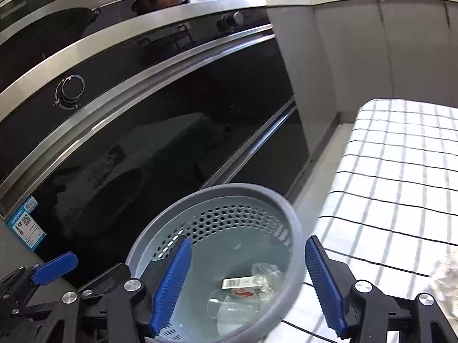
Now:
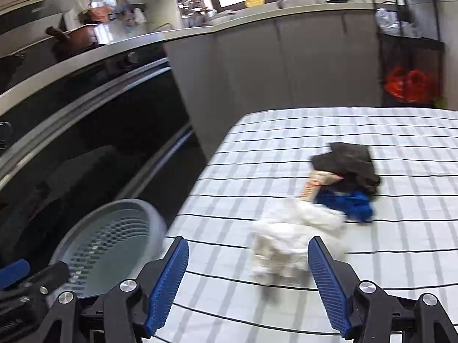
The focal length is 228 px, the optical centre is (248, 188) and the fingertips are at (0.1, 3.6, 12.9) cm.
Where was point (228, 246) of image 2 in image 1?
[394, 268]
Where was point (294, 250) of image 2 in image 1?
out of view
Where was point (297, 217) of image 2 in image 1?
out of view
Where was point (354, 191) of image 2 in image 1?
out of view
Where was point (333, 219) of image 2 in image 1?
out of view
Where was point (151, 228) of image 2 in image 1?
[291, 229]
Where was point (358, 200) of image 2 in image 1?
out of view
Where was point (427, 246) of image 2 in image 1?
out of view
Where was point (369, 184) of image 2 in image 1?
out of view
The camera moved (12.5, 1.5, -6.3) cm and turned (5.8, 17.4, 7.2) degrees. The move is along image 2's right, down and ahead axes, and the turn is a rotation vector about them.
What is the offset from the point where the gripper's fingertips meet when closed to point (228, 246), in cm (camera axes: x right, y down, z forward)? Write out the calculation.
In image 1: (394, 268)
Lens distortion: too large to triangulate
Estimated depth ≈ 28.4 cm
Right of the camera = (x − centre x) × depth / focal length = (228 − 248) × 28.4 / 228 = -2.5 cm
Down from the camera = (y − centre y) × depth / focal length = (246 − 188) × 28.4 / 228 = 7.2 cm
Offset = (right, down, depth) − fingertips = (-2.5, 7.2, 28.4) − (0.1, 3.6, 12.9) = (-2.6, 3.6, 15.5) cm
Would closing now pinch that exact spot? no
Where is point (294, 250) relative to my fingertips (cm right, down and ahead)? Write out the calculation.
In image 1: out of view, so can't triangulate
Estimated depth ≈ 19.5 cm
Right of the camera ≈ 4.1 cm
Down from the camera ≈ 5.5 cm
Offset = (right, down, depth) − fingertips = (4.1, 5.5, 19.5) − (0.1, 3.6, 12.9) = (4.0, 1.9, 6.6) cm
Would closing now pinch that exact spot? no
